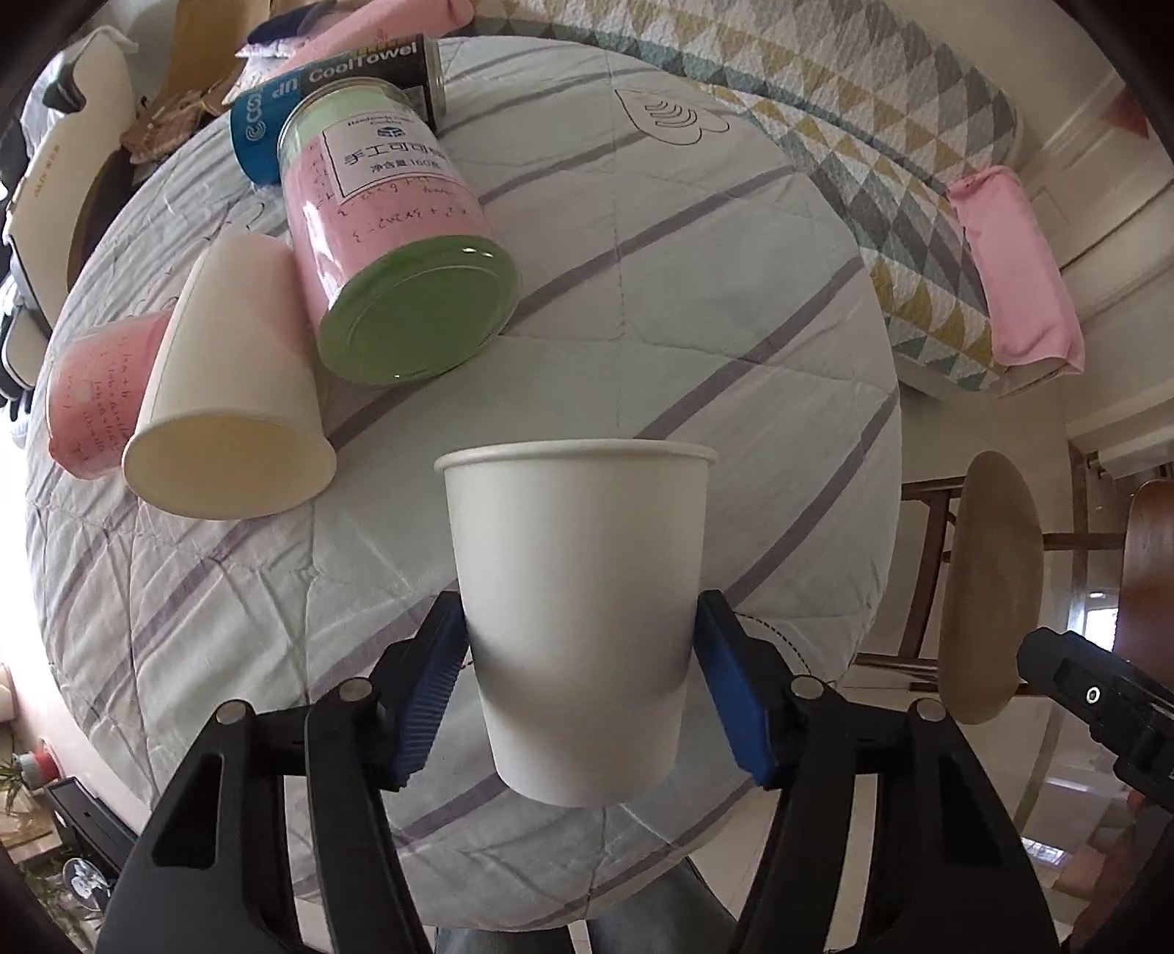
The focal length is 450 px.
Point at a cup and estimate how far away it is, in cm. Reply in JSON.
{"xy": [577, 541], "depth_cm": 8.8}
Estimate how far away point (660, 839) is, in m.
0.130
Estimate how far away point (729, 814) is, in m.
0.138
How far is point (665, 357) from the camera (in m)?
0.166
